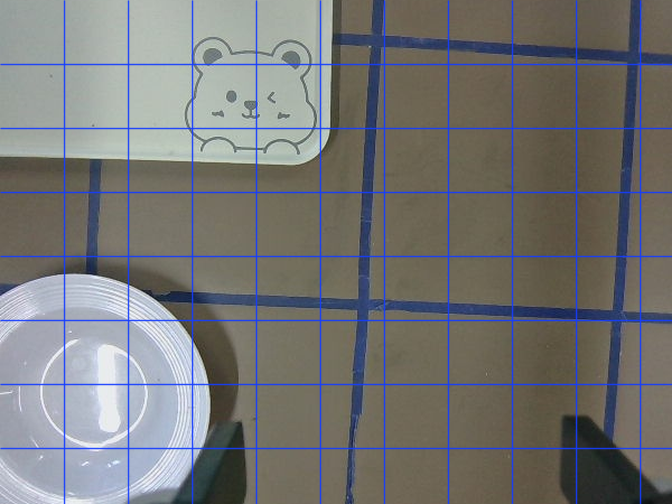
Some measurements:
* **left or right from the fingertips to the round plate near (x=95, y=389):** left
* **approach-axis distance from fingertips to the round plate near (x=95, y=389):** 11.7 in
